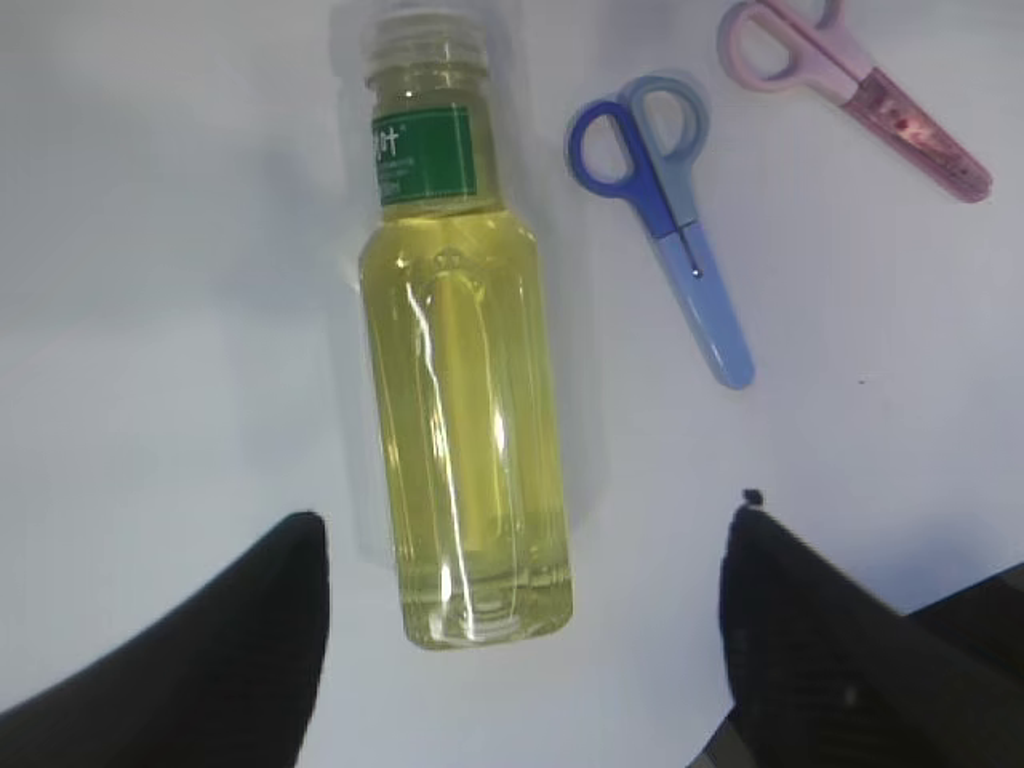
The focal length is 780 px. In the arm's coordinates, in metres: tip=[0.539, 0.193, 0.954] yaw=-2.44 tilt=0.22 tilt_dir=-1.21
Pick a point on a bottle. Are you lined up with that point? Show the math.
Bottle: at (450, 268)
Where the gripper would land: (493, 401)
Offset right in the image ~ -0.014 m
Offset up in the image ~ 0.043 m
Image right, in the arm's axes = (cos(yaw), sin(yaw)) = (cos(-2.44), sin(-2.44)) = (-0.764, -0.645)
Image up, in the arm's axes = (-sin(yaw), cos(yaw)) = (0.645, -0.764)
Move = offset right * image right + offset up * image up = -0.014 * (-0.764, -0.645) + 0.043 * (0.645, -0.764) = (0.038, -0.024) m
New position = tip + move = (0.539, 0.193) + (0.038, -0.024) = (0.577, 0.169) m
Length of the move = sqrt(0.038**2 + (-0.024)**2) = 0.045 m
Lined up (within 0.02 m)? 0.045 >= 0.02, so no
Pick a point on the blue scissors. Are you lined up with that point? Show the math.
Blue scissors: at (656, 188)
Where the gripper would land: (493, 401)
Offset right in the image ~ 0.064 m
Offset up in the image ~ 0.071 m
Image right, in the arm's axes = (cos(yaw), sin(yaw)) = (cos(-2.44), sin(-2.44)) = (-0.764, -0.645)
Image up, in the arm's axes = (-sin(yaw), cos(yaw)) = (0.645, -0.764)
Move = offset right * image right + offset up * image up = 0.064 * (-0.764, -0.645) + 0.071 * (0.645, -0.764) = (-0.003, -0.096) m
New position = tip + move = (0.539, 0.193) + (-0.003, -0.096) = (0.536, 0.097) m
Length of the move = sqrt((-0.003)**2 + (-0.096)**2) = 0.096 m
Lined up (within 0.02 m)? 0.096 >= 0.02, so no
